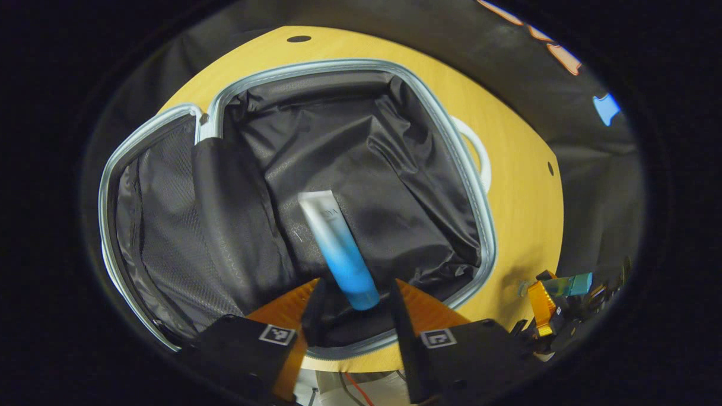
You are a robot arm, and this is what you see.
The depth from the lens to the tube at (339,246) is 0.162 metres.
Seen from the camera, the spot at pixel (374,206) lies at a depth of 0.201 metres.
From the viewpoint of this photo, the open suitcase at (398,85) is 0.194 metres away.
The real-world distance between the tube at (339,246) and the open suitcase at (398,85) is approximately 0.224 metres.
